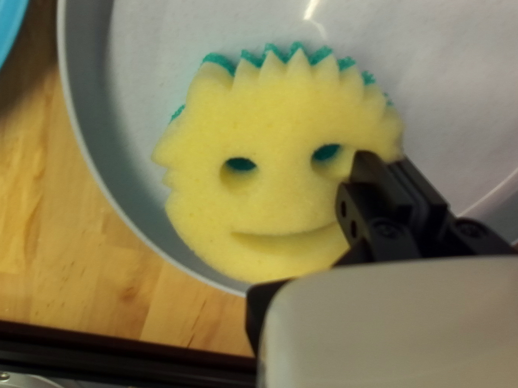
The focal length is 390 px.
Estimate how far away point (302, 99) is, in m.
0.139
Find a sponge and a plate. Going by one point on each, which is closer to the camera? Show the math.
Sponge: pixel (282, 111), depth ≈ 14.2 cm
Plate: pixel (467, 52), depth ≈ 17.6 cm
Comparison: 14.2 < 17.6
Closer: sponge
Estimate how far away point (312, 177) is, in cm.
15.3
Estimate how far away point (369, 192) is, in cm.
13.6
